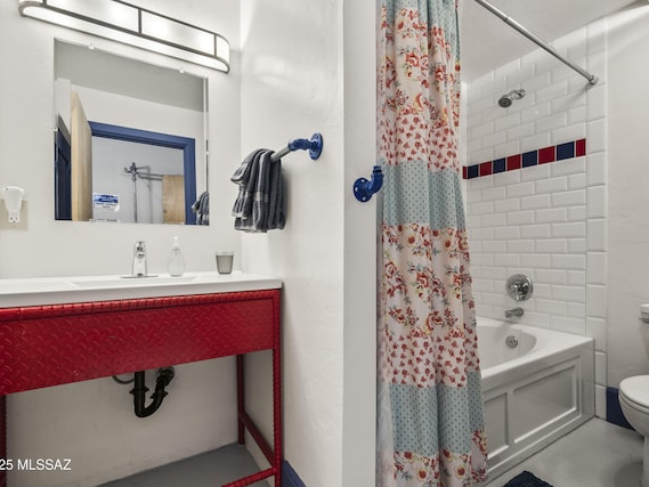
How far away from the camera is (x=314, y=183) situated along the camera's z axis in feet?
3.59

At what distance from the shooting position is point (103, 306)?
3.28ft

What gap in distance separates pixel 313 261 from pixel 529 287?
5.76ft

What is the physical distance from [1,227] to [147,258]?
511 mm

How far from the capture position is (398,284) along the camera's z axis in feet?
3.51

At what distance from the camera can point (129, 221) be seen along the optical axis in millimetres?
1566

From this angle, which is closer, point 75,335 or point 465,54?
point 75,335

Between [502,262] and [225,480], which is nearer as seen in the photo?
[225,480]

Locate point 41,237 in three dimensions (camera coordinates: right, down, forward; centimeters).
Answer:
(-116, -2, 139)

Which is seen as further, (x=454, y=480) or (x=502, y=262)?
(x=502, y=262)

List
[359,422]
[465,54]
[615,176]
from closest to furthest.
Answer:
1. [359,422]
2. [615,176]
3. [465,54]

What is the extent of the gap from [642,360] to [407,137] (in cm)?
185

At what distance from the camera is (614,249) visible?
1.81 m

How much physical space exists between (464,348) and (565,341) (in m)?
1.06

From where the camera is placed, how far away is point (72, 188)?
1.45 metres

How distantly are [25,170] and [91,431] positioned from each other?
112 centimetres

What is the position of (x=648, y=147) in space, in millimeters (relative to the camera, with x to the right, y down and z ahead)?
(1731, -511, 1688)

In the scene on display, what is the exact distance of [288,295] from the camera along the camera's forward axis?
51.0 inches

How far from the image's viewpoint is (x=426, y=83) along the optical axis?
1128mm

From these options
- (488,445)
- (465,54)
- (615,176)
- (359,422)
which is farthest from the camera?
(465,54)

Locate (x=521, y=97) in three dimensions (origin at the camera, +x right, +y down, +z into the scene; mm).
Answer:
(1334, -984, 2166)

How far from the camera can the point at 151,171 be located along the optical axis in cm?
162

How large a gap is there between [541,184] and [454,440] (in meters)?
1.75
